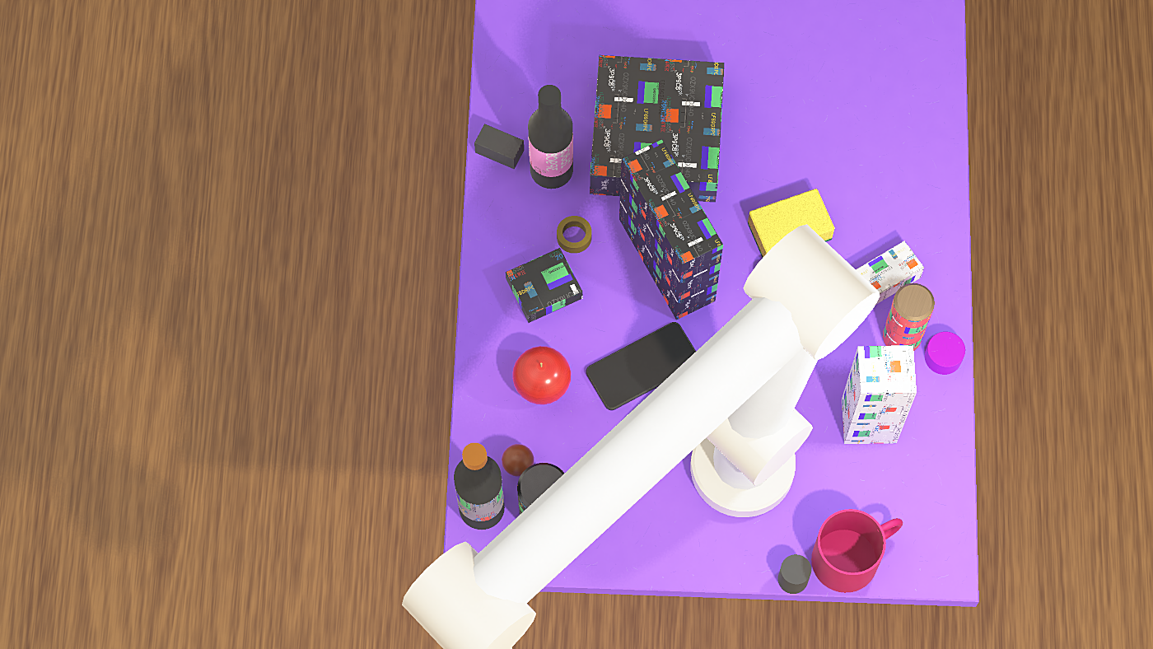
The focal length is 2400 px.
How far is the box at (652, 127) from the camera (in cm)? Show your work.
Physical size ≈ 17.2 cm
Edge pixels: (594, 124), (719, 132)
Size in the image = √((719 - 594)² + (132 - 124)²) = 125 px
Distance = focal length × physical size / size in the image = 2400 × 17.2 / 125 = 330.2 cm
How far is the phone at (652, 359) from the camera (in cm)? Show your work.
Physical size ≈ 14.4 cm
Edge pixels: (595, 390), (689, 341)
Size in the image = √((689 - 595)² + (390 - 341)²) = 106 px
Distance = focal length × physical size / size in the image = 2400 × 14.4 / 106 = 326.0 cm
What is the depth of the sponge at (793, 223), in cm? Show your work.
Physical size ≈ 10.5 cm
Edge pixels: (754, 237), (826, 213)
Size in the image = √((826 - 754)² + (237 - 213)²) = 76 px
Distance = focal length × physical size / size in the image = 2400 × 10.5 / 76 = 331.6 cm
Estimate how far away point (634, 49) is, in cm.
339.6
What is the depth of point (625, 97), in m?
3.298
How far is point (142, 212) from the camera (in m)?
4.307
